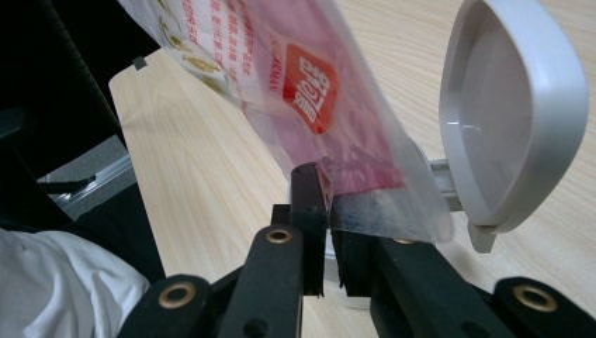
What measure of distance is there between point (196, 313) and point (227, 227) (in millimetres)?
249

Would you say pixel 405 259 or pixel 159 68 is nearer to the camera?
pixel 405 259

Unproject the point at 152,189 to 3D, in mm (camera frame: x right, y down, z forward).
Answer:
(-168, 24, 353)

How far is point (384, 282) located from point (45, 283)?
1.209 feet

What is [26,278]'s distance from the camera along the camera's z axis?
0.989 ft

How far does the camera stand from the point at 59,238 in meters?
0.384

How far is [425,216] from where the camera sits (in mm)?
74

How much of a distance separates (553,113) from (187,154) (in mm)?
356

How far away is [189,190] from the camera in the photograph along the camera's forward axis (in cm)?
33.5

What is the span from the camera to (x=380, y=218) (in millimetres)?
78

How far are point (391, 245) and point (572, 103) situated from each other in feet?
0.185

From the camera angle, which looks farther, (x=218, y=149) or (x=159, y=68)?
(x=159, y=68)

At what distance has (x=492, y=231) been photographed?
0.112 meters

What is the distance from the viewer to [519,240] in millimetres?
217

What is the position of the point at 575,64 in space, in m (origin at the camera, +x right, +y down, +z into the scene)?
(0.069, -0.026, 0.076)

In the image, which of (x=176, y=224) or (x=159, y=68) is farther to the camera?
(x=159, y=68)

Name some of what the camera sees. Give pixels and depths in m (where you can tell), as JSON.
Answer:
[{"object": "pouch", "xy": [309, 92]}, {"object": "lid", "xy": [513, 114], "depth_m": 0.105}]

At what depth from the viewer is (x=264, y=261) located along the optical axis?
0.063 m
